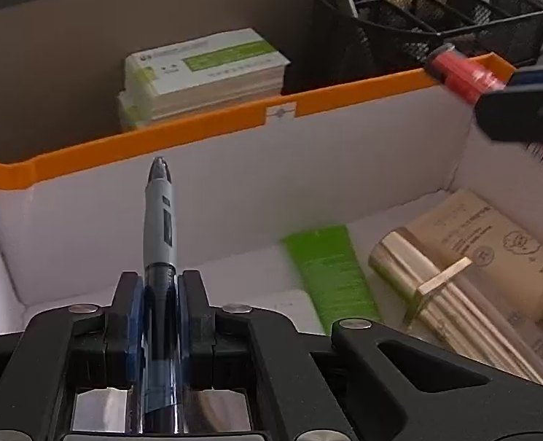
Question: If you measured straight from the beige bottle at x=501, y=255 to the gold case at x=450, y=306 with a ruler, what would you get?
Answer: about 5.4 centimetres

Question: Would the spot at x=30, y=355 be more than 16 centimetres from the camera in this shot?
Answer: no

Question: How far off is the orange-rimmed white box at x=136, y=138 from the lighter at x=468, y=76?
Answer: about 13.8 centimetres

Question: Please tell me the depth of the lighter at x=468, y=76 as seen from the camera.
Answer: about 19.1 centimetres

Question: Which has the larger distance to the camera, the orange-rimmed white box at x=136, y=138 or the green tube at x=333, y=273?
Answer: the green tube

